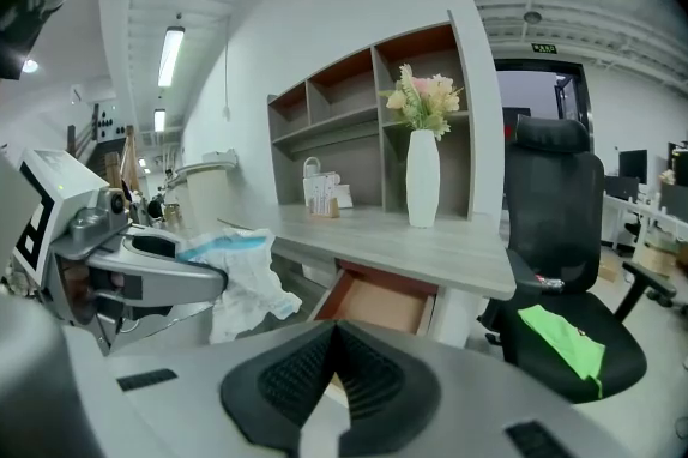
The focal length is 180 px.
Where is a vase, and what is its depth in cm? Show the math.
Pixel: (422, 172)
Endpoints: (406, 178), (439, 178)
Size in pixels = 439 − 406 = 33 px
Actual size ≈ 7.0 cm
Depth = focal length × actual size / size in pixels = 180 × 7.0 / 33 = 38.2 cm
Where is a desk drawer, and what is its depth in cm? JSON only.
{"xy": [363, 294], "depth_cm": 38.0}
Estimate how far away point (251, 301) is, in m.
0.140
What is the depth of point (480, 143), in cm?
41.9
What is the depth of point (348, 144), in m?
0.717
